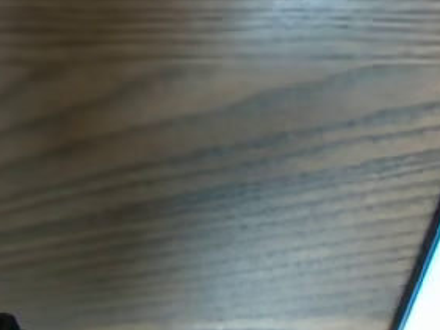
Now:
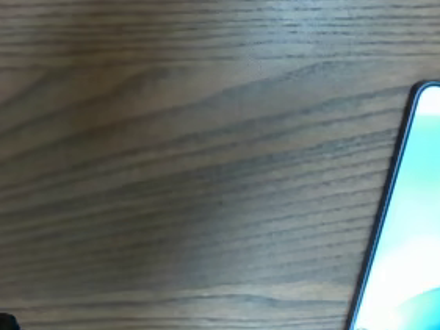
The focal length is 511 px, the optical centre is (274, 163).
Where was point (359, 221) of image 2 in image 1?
[403, 251]
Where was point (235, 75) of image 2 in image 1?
[267, 78]
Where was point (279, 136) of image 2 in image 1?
[316, 152]
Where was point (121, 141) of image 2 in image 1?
[124, 154]
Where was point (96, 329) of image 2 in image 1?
out of view
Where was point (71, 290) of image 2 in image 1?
[62, 322]
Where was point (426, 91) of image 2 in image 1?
out of view
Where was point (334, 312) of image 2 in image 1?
out of view
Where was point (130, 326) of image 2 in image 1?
out of view
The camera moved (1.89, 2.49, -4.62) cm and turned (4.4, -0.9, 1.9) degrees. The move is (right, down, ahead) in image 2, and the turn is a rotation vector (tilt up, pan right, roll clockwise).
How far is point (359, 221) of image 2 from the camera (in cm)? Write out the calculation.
In image 1: (403, 251)
Lens distortion: small
With the camera's turn undone = (403, 251) rotated by (-4.4, 0.9, -1.9) degrees = (417, 288)
Parallax in y = 288 - 221 = 67 px
Pixels from centre = 288 - 163 = 125 px
Depth = (focal length * move down - pixels from centre * move ahead) / parallax = (511 * 2.49 - 125 * (-4.62)) / 67 = (1272.39 - (-577.5)) / 67 = 1849.89 / 67 = 27.6 cm
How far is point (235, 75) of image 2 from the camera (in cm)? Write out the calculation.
In image 1: (267, 78)
Lens distortion: small
With the camera's turn undone = (267, 78) rotated by (-4.4, 0.9, -1.9) degrees = (273, 118)
Parallax in y = 118 - 75 = 43 px
Pixels from centre = 118 - 163 = -45 px
Depth = (focal length * move down - pixels from centre * move ahead) / parallax = (511 * 2.49 - (-45) * (-4.62)) / 43 = (1272.39 - 207.9) / 43 = 1064.49 / 43 = 24.8 cm
